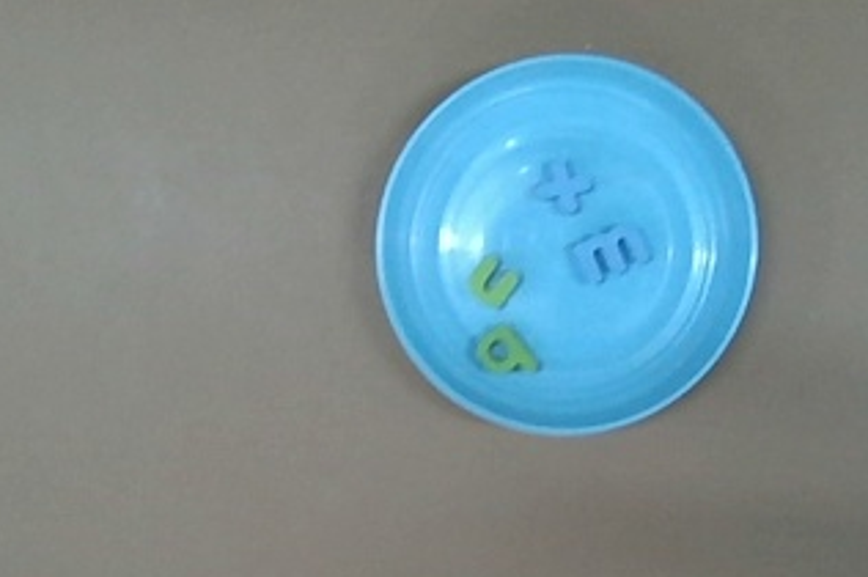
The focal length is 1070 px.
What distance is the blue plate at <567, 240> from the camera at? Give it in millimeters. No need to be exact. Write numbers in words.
five hundred seventy-eight millimetres
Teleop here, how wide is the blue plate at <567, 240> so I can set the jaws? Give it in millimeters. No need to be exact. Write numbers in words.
one hundred ninety-nine millimetres
